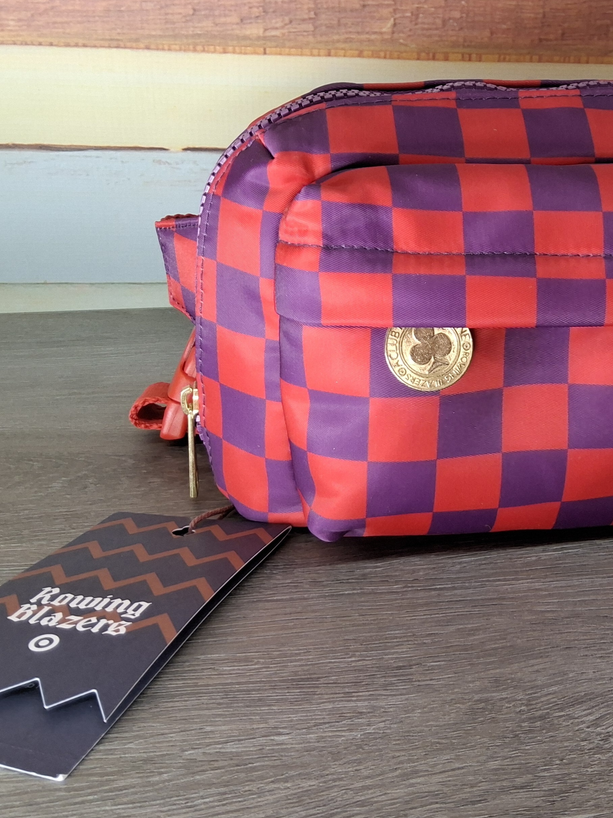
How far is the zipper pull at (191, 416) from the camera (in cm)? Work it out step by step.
Opposite edges: (188, 386), (194, 498)
Real span ≈ 3.7 cm
Span in the image = √((194 − 188)² + (498 − 386)²) = 112 px
Focal length ≈ 790 px
Depth = focal length × real span ÷ span in the image = 790 × 3.7 ÷ 112 = 26.1 cm
